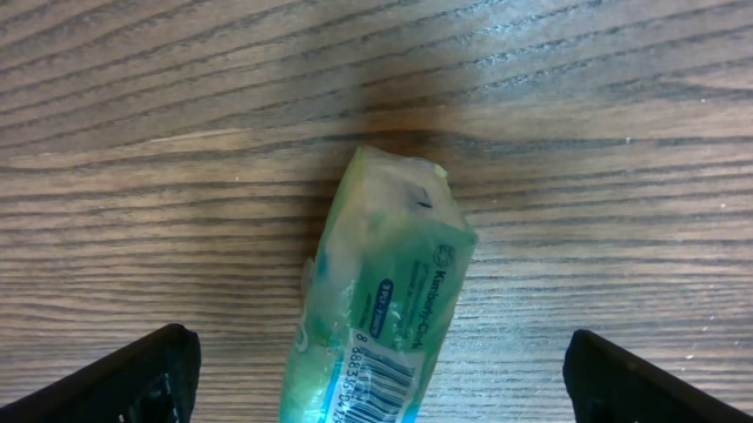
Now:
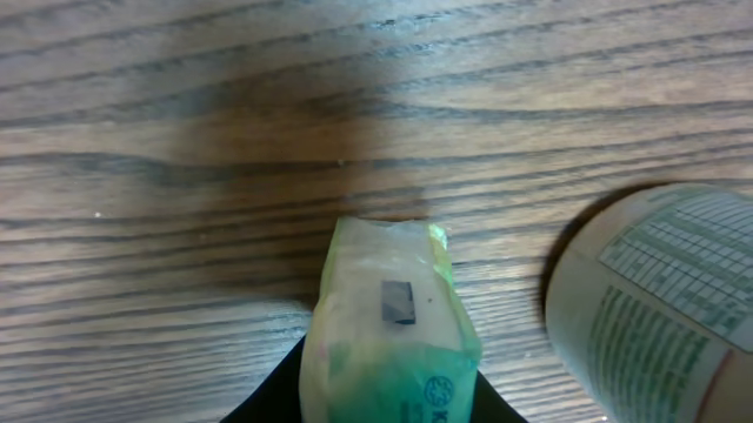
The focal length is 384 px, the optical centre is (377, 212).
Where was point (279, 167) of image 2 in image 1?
[570, 143]
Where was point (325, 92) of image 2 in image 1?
[624, 77]
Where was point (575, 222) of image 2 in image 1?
out of view
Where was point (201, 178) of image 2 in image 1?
[503, 151]
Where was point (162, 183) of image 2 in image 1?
[471, 156]
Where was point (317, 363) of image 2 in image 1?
on the gripper
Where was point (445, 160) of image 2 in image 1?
[732, 138]
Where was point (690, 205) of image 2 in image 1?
out of view
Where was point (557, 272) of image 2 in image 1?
out of view
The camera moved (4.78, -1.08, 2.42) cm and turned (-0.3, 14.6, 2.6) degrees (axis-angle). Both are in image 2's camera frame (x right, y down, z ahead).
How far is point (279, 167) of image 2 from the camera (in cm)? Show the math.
Match in image 1: (570, 143)
Lens distortion: small
Without the rotation = (570, 143) rotated by (0.3, -14.6, -2.6) degrees = (456, 141)
Disparity in x = 456 - 279 = 177 px
Pixels from centre = 456 - 377 = 79 px
Depth = (focal length * move right - pixels from centre * move ahead) / disparity = (384 * 4.78 - 79 * 2.42) / 177 = (1835.52 - 191.18) / 177 = 1644.34 / 177 = 9.3 cm
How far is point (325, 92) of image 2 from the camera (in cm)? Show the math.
Match in image 1: (624, 77)
Lens distortion: small
Without the rotation = (624, 77) rotated by (0.3, -14.6, -2.6) degrees = (498, 82)
Disparity in x = 498 - 325 = 173 px
Pixels from centre = 498 - 377 = 121 px
Depth = (focal length * move right - pixels from centre * move ahead) / disparity = (384 * 4.78 - 121 * 2.42) / 173 = (1835.52 - 292.82) / 173 = 1542.7 / 173 = 8.9 cm
